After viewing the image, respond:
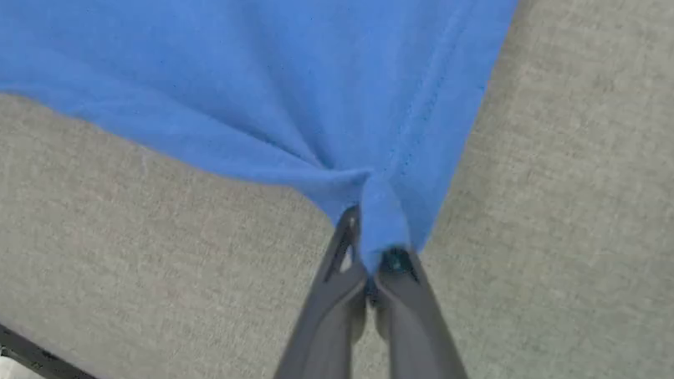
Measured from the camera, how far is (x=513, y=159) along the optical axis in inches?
4.99

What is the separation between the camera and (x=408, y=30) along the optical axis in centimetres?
12.4

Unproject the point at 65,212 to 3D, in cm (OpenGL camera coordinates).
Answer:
(-9.7, -0.8, -15.5)

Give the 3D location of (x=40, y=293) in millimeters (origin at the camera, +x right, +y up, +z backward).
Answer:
(-106, -37, -157)

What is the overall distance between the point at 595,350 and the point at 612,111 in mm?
75

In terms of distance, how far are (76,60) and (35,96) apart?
0.064ft

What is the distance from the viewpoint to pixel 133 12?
0.456 feet

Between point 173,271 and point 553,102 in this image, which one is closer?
point 553,102

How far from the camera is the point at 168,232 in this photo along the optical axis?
0.148 metres

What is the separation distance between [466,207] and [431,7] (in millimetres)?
64

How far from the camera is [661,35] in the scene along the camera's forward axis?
119 mm

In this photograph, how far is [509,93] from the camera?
0.127 meters

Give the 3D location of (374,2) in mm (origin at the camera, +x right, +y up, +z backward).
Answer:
(12, 59, -126)

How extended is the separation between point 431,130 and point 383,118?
15 mm

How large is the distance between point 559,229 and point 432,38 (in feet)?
0.235

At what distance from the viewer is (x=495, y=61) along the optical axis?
0.126 meters

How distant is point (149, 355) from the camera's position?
0.149m

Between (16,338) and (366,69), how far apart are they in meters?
0.162

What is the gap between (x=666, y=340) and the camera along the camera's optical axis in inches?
4.68

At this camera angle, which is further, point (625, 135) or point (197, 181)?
point (197, 181)

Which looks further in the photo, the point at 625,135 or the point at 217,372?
the point at 217,372
